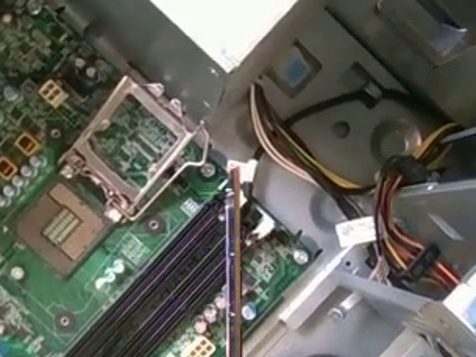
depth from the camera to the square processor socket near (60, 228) 34.7 cm.
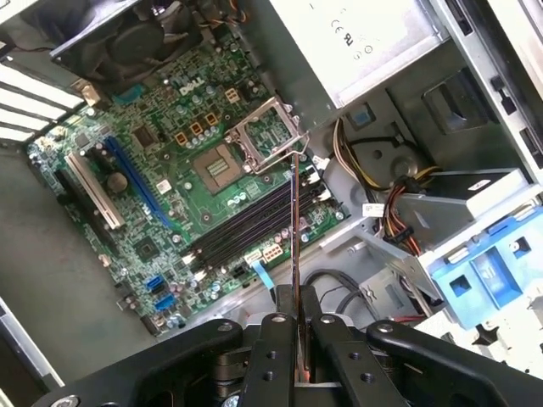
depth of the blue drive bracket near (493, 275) 21.1 cm.
